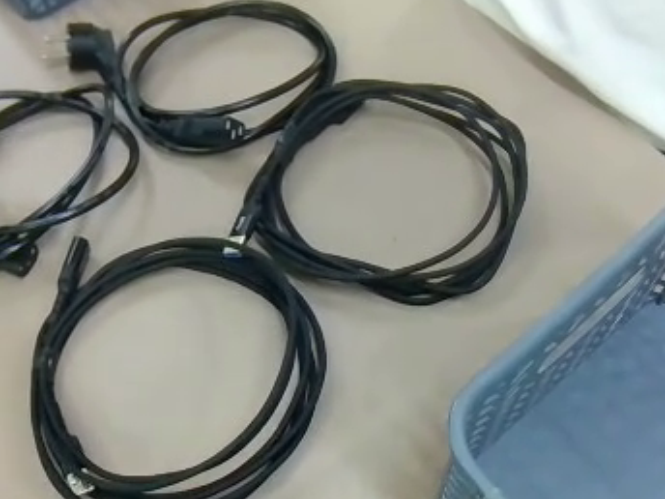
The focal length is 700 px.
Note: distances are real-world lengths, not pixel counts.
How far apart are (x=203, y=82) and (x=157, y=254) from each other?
0.159 m

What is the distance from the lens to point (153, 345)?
0.390 m

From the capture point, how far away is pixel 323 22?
538mm

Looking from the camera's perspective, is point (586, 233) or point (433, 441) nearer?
point (433, 441)

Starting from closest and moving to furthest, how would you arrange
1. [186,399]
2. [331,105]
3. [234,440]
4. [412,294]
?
1. [234,440]
2. [186,399]
3. [412,294]
4. [331,105]

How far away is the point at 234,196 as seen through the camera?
446mm

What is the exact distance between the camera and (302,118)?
1.499ft

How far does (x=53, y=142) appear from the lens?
47.5cm

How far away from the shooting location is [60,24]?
0.549m

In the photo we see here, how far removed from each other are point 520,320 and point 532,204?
8.6 cm

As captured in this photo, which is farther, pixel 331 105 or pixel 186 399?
pixel 331 105

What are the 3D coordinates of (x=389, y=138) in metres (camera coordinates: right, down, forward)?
(0.039, -0.076, 0.472)

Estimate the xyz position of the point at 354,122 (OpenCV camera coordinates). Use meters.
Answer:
(0.016, -0.088, 0.479)

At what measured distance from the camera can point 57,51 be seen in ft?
1.735

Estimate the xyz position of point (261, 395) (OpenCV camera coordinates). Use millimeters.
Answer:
(-38, 80, 374)

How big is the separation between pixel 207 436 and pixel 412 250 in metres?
0.165

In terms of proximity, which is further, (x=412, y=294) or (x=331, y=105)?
(x=331, y=105)

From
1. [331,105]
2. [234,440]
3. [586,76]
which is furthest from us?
[586,76]

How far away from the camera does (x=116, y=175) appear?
0.458 meters

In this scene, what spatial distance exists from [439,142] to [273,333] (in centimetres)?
17.9

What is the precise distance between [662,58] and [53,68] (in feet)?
1.509

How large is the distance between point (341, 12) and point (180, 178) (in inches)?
7.97

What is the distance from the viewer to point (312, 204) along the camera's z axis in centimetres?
44.2
